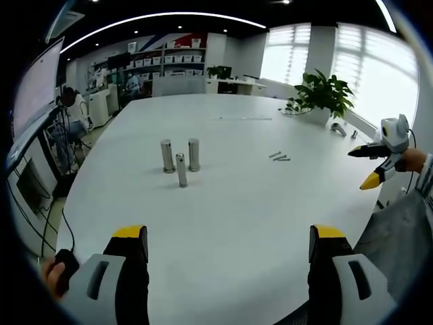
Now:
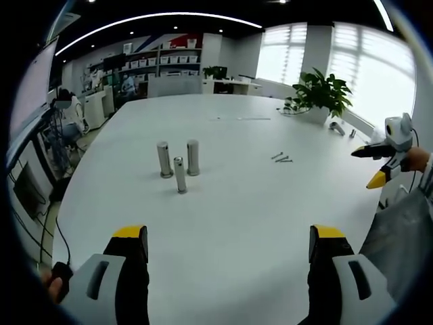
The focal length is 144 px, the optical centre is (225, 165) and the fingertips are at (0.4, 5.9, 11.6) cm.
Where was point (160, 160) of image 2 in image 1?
[163, 156]
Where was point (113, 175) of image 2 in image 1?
[118, 170]
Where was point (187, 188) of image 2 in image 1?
[188, 183]
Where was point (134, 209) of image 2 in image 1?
[138, 203]
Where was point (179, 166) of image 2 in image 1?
[180, 162]
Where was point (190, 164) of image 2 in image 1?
[191, 160]
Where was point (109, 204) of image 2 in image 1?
[114, 198]
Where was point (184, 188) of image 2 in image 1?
[185, 183]
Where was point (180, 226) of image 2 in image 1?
[181, 218]
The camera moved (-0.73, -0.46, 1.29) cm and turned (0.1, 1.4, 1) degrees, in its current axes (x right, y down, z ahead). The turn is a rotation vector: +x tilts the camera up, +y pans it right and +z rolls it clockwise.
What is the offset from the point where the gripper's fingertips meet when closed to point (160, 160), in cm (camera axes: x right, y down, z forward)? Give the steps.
Match in image 1: (163, 156)
Lens distortion: small
With the camera's turn undone = (163, 156) rotated by (-0.1, -1.4, -1) degrees = (159, 157)
Disparity in y = 157 − 160 = -3 px, too small to triangulate
Depth by eye ≈ 23.2 cm
Right of the camera ≈ -11.5 cm
Down from the camera ≈ -1.0 cm
From the fingertips = (right, down, depth) − fingertips = (-11.5, -1.0, 23.2) − (0.4, 5.9, 11.6) = (-11.9, -6.9, 11.6) cm
Between the fingers? no
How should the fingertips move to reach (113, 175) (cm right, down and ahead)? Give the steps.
Match in image 1: (118, 170)
Lens distortion: too large to triangulate
Depth by eye ≈ 23.2 cm
Right of the camera ≈ -23.5 cm
Down from the camera ≈ 1.9 cm
From the fingertips = (right, down, depth) − fingertips = (-23.5, 1.9, 23.2) − (0.4, 5.9, 11.6) = (-23.9, -4.0, 11.6) cm
Between the fingers? no
